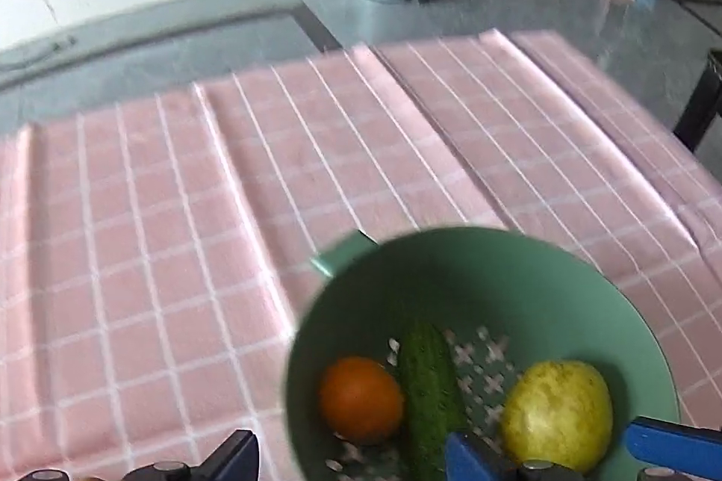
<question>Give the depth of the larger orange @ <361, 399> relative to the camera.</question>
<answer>About 0.276m</answer>
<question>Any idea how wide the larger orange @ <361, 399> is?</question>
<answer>About 0.042m</answer>
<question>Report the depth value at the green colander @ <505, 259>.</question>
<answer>About 0.307m</answer>
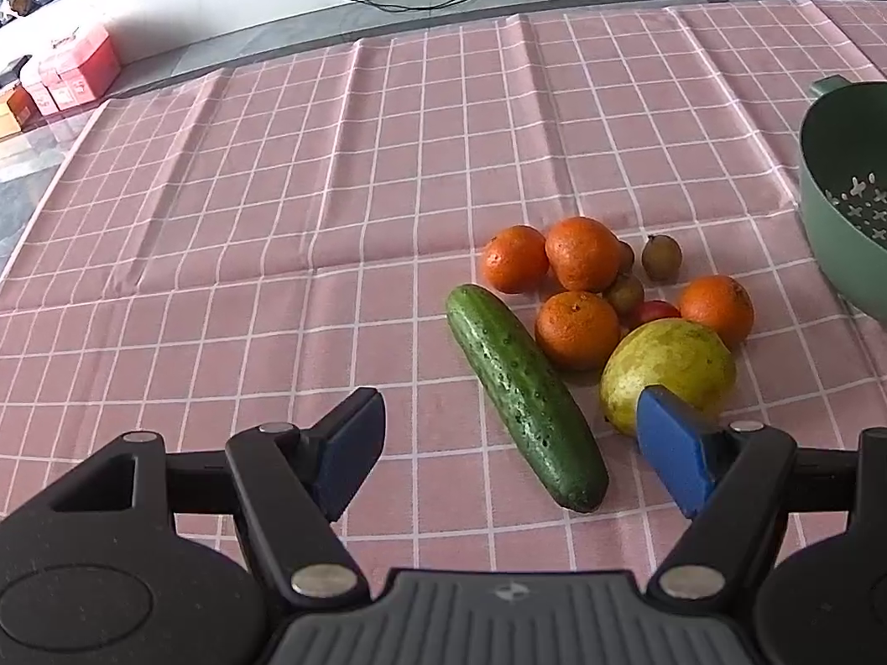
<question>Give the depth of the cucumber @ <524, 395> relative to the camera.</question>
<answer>About 0.307m</answer>
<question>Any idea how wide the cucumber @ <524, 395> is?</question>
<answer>About 0.037m</answer>
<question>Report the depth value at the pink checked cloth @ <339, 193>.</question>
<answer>About 0.484m</answer>
